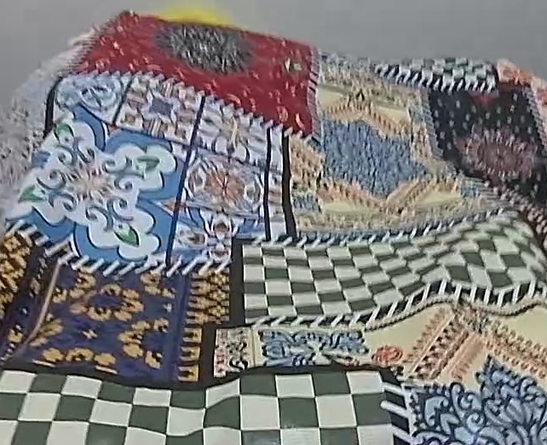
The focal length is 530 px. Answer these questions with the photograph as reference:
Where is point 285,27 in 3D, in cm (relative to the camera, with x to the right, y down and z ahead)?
(1.7, -49.3, 125.9)

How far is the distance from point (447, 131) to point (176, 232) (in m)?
0.365

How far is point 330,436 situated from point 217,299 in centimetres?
12.8

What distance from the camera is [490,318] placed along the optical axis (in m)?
0.259

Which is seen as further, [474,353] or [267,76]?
[267,76]

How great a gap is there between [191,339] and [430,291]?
12.7 cm

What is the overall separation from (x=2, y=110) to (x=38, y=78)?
0.048m

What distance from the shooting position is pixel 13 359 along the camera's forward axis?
0.209 metres

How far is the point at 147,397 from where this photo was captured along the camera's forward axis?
0.652 feet

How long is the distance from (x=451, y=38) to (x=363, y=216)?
1083mm

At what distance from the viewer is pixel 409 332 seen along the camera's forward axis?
243mm

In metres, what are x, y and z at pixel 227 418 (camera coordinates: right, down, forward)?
(-0.018, 0.072, 0.186)

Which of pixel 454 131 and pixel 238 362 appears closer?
pixel 238 362

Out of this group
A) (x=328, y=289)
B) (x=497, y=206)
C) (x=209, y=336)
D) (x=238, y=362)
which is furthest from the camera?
(x=497, y=206)

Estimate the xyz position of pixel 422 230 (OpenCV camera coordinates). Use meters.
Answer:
(0.108, 0.004, 0.373)

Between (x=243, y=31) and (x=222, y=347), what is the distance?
1.572 ft

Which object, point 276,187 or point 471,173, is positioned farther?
point 471,173

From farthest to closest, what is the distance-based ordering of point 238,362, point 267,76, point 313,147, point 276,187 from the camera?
point 267,76, point 313,147, point 276,187, point 238,362

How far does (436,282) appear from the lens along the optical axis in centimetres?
27.4

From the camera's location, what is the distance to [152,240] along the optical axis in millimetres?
347

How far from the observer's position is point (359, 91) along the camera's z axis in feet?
1.938

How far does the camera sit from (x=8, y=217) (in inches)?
11.90

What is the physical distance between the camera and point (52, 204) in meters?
0.325
